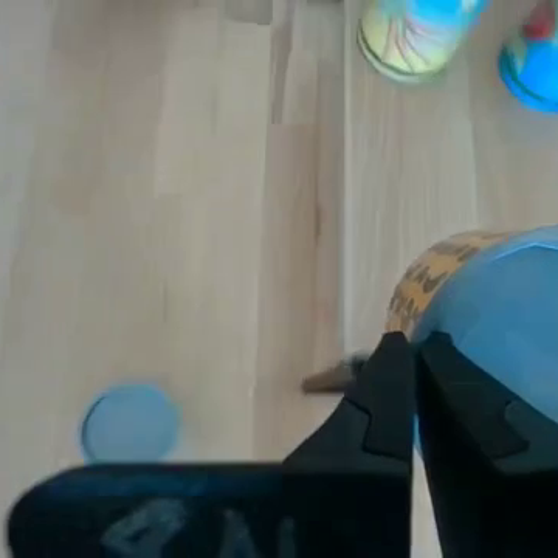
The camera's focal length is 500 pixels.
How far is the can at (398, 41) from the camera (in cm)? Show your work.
True size ≈ 6.7 cm
Edge pixels: (358, 41), (461, 41)
Apparent size = 461 − 358 = 103 px
Distance from the camera = focal length × true size / apparent size = 500 × 6.7 / 103 = 32.5 cm
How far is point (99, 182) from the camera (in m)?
0.417
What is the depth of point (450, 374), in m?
0.083
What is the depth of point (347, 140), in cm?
31.6
